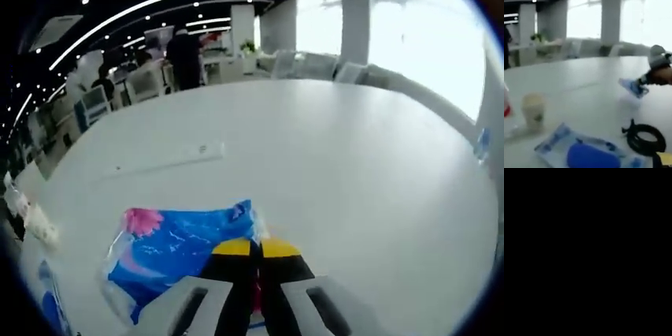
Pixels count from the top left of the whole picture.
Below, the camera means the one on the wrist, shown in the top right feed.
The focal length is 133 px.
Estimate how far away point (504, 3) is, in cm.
370.1
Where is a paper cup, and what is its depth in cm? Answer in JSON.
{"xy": [534, 112], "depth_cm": 29.8}
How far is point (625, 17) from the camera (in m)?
2.399
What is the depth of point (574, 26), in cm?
392.8
